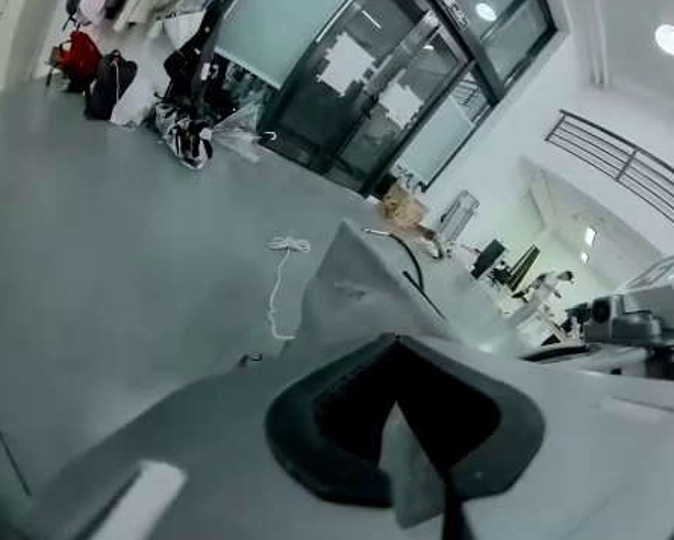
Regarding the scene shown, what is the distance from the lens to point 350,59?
5.963 ft

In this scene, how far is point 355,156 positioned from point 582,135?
413.5cm

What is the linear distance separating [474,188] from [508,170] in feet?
2.748

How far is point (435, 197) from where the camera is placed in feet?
10.716

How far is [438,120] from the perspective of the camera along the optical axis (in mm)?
2573

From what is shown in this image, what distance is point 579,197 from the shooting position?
2.446m

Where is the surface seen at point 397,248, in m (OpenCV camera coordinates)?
(0.684, -0.242, 2.540)

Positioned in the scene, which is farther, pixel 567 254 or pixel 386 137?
pixel 567 254

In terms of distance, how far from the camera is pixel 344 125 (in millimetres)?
2385

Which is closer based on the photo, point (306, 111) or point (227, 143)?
point (227, 143)

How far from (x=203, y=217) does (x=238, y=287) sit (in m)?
0.476

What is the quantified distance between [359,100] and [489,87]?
2094mm

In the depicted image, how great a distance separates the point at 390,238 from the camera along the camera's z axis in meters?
2.583

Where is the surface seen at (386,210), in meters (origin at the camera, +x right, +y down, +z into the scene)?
(0.694, -0.845, 3.105)

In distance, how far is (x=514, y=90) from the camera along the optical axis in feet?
7.008

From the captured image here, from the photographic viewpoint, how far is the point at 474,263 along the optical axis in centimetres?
477.3

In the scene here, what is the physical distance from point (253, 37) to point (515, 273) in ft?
29.297

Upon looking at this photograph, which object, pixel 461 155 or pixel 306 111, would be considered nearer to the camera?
pixel 306 111

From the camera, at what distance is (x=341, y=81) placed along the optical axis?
1.988 m

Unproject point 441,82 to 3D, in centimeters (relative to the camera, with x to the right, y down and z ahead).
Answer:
(125.1, -240.8, 210.8)

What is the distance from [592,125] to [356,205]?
4519 mm

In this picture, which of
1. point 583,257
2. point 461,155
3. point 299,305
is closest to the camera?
point 299,305

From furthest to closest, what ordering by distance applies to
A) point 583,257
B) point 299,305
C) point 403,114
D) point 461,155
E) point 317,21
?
point 583,257 → point 461,155 → point 403,114 → point 317,21 → point 299,305
